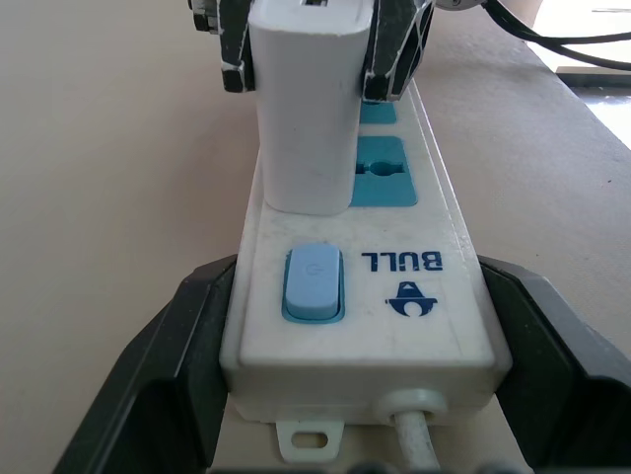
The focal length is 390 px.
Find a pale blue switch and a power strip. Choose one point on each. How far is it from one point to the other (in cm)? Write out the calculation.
Pale blue switch: pixel (312, 290), depth ≈ 8.0 cm
Power strip: pixel (415, 345), depth ≈ 7.6 cm
Difference across the image ≈ 2.3 cm
Depth difference = 8.0 - 7.6 = 0.4 cm
Distance = √(difference across the image² + depth difference²) = √(2.3² + 0.4²) = 2.3 cm
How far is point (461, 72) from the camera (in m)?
0.231
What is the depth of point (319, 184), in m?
0.094
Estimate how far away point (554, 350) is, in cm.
6.3
